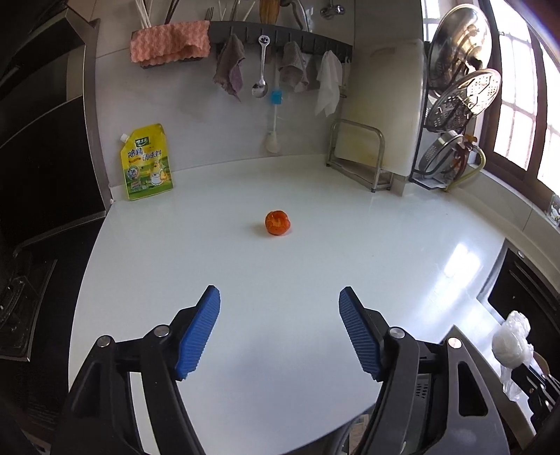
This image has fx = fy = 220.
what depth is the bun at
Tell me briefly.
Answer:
No bun in view, so I can't say.
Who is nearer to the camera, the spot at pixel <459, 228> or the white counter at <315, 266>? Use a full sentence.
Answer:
Of the spot at pixel <459, 228> and the white counter at <315, 266>, the camera is closer to the white counter at <315, 266>.
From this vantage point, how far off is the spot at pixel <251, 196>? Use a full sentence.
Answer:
The z-distance from the camera to the spot at pixel <251, 196> is 47.5 cm.
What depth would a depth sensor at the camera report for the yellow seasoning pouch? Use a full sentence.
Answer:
Looking through the camera, the yellow seasoning pouch is about 43.8 cm away.
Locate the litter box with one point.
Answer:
I can't spot any litter box.
